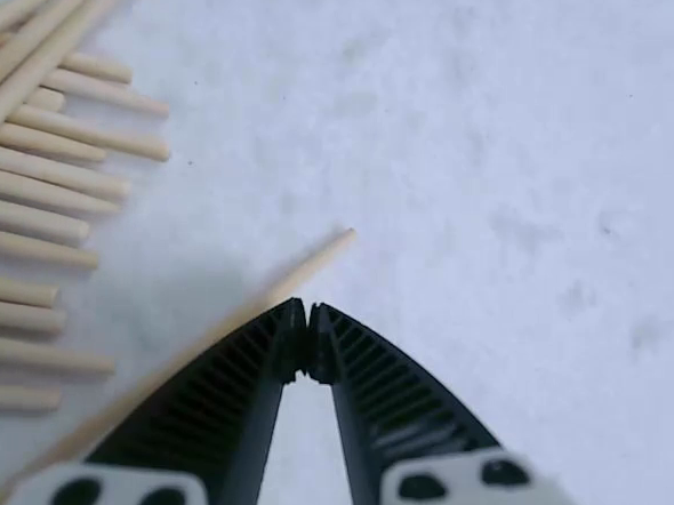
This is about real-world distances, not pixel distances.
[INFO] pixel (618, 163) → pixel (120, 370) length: 17.2 cm
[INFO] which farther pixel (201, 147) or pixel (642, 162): pixel (642, 162)
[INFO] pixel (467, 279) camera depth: 16.2 cm
